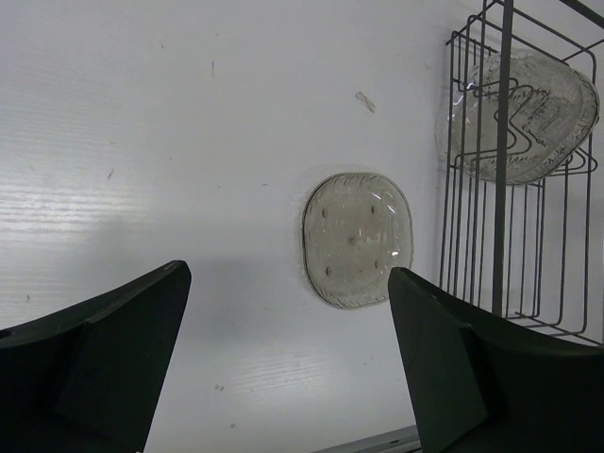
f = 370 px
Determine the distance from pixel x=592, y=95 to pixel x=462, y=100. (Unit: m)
roughly 0.139m

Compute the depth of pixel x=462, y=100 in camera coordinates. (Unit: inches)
roughly 19.1in

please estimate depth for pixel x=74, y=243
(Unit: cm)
roughly 28.8cm

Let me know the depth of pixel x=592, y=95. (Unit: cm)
roughly 38.7cm

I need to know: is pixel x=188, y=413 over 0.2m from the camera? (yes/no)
yes

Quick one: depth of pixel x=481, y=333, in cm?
roughly 7.9cm

